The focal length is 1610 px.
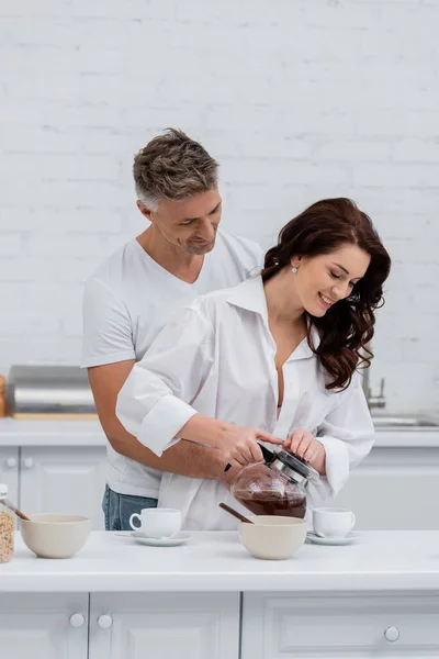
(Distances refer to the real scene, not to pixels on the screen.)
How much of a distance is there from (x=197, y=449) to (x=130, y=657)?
2.55 ft

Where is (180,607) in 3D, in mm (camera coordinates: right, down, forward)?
(-74, 527, 3048)

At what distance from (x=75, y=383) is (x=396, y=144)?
1880mm

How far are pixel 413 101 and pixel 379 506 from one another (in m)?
2.04

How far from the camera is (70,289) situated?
671cm

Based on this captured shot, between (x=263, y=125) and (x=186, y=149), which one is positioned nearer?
(x=186, y=149)

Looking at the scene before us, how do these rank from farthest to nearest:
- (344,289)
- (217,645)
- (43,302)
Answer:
(43,302)
(344,289)
(217,645)

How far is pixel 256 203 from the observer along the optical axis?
6.91 m

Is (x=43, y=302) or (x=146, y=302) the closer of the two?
(x=146, y=302)

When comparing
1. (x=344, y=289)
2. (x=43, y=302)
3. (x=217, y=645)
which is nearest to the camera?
(x=217, y=645)

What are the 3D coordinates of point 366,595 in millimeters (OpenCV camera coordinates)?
(285, 517, 3126)

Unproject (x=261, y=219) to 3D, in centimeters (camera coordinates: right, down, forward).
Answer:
(18, -47, 692)

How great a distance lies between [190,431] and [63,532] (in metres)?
0.55

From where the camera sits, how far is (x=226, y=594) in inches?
120

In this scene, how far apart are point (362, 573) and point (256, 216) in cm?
399

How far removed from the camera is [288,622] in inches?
123

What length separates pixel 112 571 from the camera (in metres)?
2.94

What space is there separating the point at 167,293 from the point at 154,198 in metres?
0.28

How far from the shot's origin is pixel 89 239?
22.0 ft

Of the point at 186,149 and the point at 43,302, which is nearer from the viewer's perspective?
the point at 186,149

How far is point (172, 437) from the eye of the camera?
3553 mm

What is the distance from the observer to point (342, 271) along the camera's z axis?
3.71 m

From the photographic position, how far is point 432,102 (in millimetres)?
7052
